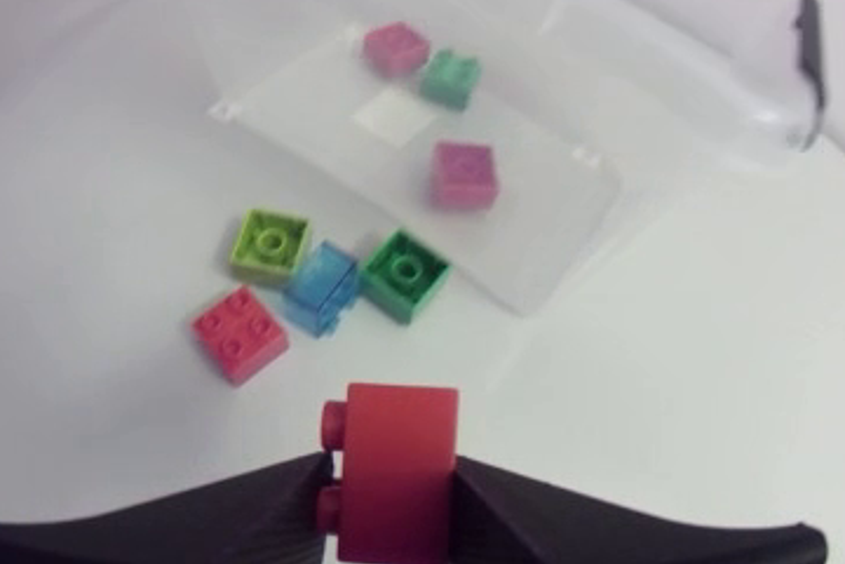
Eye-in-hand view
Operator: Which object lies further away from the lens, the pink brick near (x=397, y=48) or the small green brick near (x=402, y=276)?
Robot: the small green brick
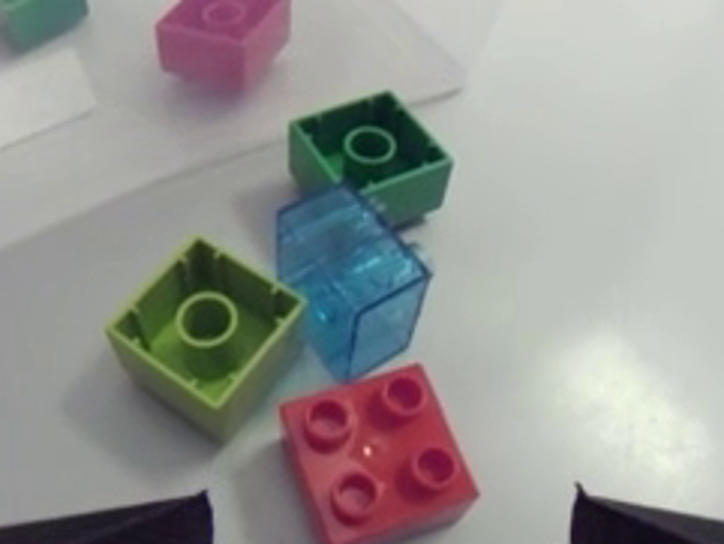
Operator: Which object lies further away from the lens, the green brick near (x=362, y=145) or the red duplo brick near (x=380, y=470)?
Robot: the green brick
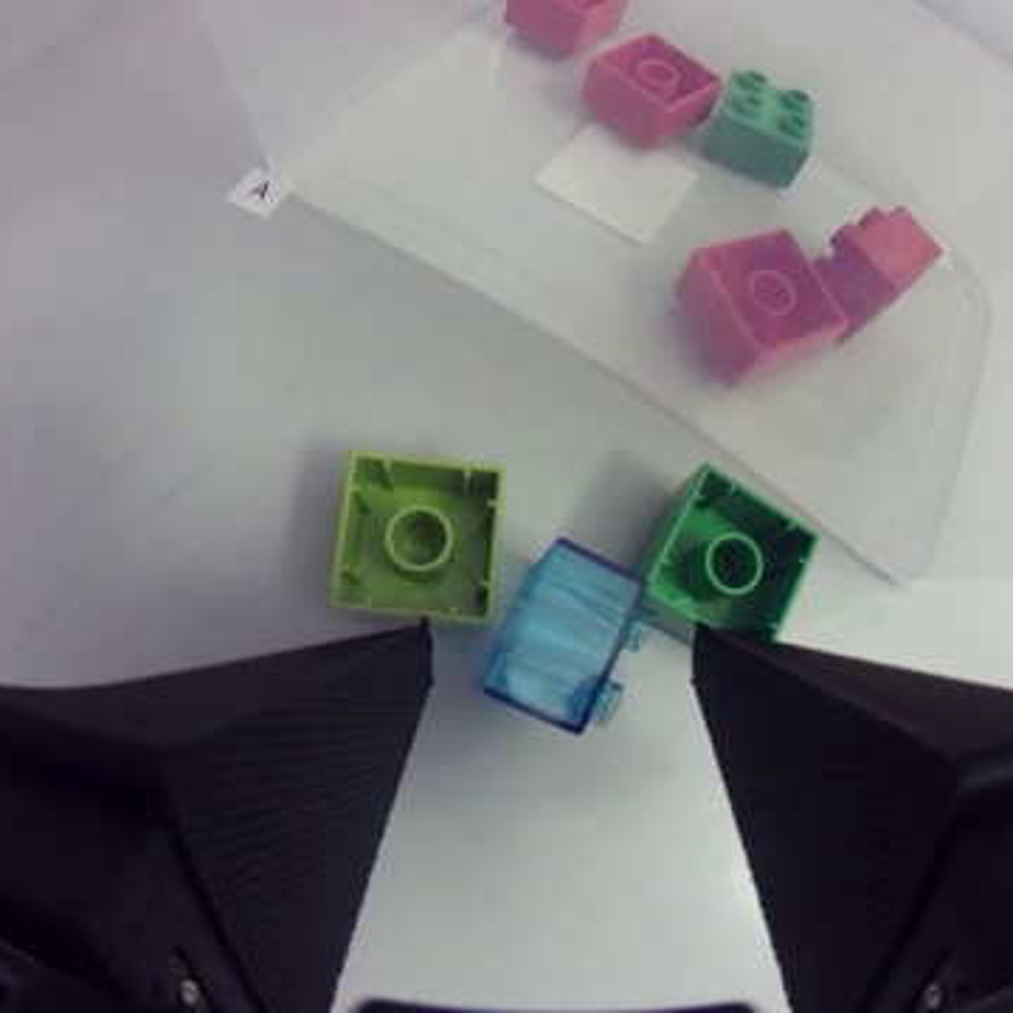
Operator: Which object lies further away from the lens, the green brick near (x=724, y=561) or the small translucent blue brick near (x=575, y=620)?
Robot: the green brick
